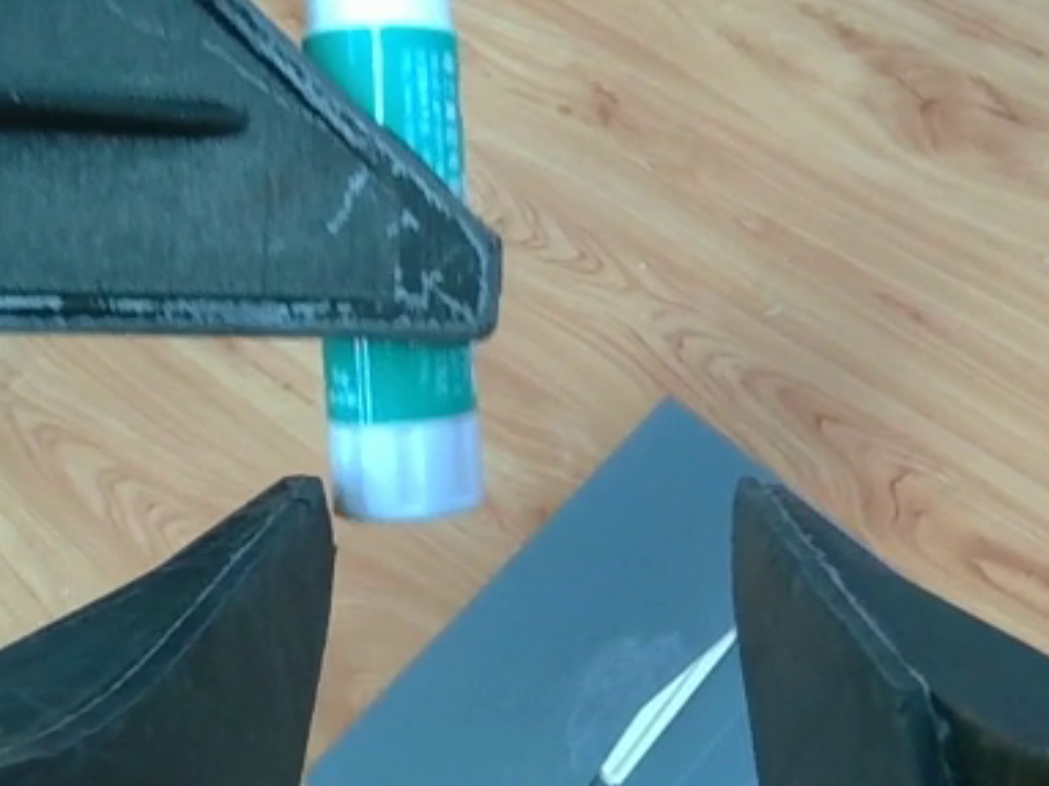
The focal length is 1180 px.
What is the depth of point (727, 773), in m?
0.443
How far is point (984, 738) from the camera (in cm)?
6.9
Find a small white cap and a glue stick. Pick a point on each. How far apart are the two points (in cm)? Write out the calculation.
Small white cap: pixel (409, 464), depth ≈ 14.1 cm
Glue stick: pixel (401, 387), depth ≈ 14.0 cm
Offset across the image ≈ 0.9 cm
Depth offset = 14.1 - 14.0 = 0.1 cm
Straight-line distance = √(offset across the image² + depth offset²) = √(0.9² + 0.1²) = 0.9 cm
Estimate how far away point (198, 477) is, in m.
0.530
